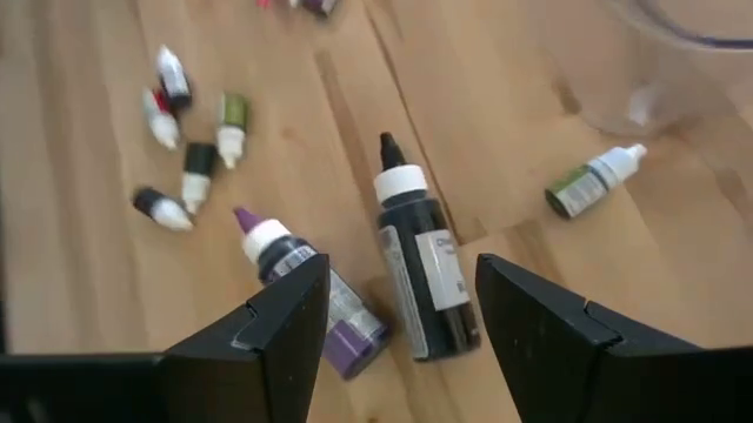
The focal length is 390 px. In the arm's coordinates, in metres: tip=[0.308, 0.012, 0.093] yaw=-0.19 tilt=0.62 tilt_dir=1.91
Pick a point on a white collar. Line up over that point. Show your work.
White collar: at (401, 182)
Spot straight below the gripper: (452, 276)
Gap right in the image ~ -0.026 m
Gap up in the image ~ 0.048 m
Image right, in the arm's axes = (cos(yaw), sin(yaw)) = (cos(-0.19), sin(-0.19)) = (0.982, -0.189)
Image up, in the arm's axes = (-sin(yaw), cos(yaw)) = (0.189, 0.982)
Move = gap right * image right + gap up * image up = -0.026 * (0.982, -0.189) + 0.048 * (0.189, 0.982) = (-0.016, 0.052) m
Goal = tip + move = (0.308, 0.012) + (-0.016, 0.052) = (0.292, 0.064) m
Distance to move = sqrt((-0.016)**2 + 0.052**2) = 0.054 m
Already lined up (within 0.02 m)? 0.054 >= 0.02, so no
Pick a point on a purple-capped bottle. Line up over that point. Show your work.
Purple-capped bottle: at (347, 311)
Spot straight below the gripper: (452, 276)
Gap right in the image ~ -0.058 m
Gap up in the image ~ -0.018 m
Image right, in the arm's axes = (cos(yaw), sin(yaw)) = (cos(-0.19), sin(-0.19)) = (0.982, -0.189)
Image up, in the arm's axes = (-sin(yaw), cos(yaw)) = (0.189, 0.982)
Move = gap right * image right + gap up * image up = -0.058 * (0.982, -0.189) + (-0.018) * (0.189, 0.982) = (-0.060, -0.007) m
Goal = tip + move = (0.308, 0.012) + (-0.060, -0.007) = (0.248, 0.005) m
Distance to move = sqrt((-0.060)**2 + (-0.007)**2) = 0.060 m
Already lined up (within 0.02 m)? 0.060 >= 0.02, so no
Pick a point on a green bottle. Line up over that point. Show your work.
Green bottle: at (588, 182)
Spot straight below the gripper: (452, 276)
Gap right in the image ~ 0.063 m
Gap up in the image ~ 0.045 m
Image right, in the arm's axes = (cos(yaw), sin(yaw)) = (cos(-0.19), sin(-0.19)) = (0.982, -0.189)
Image up, in the arm's axes = (-sin(yaw), cos(yaw)) = (0.189, 0.982)
Move = gap right * image right + gap up * image up = 0.063 * (0.982, -0.189) + 0.045 * (0.189, 0.982) = (0.070, 0.032) m
Goal = tip + move = (0.308, 0.012) + (0.070, 0.032) = (0.378, 0.044) m
Distance to move = sqrt(0.070**2 + 0.032**2) = 0.077 m
Already lined up (within 0.02 m)? 0.077 >= 0.02, so no
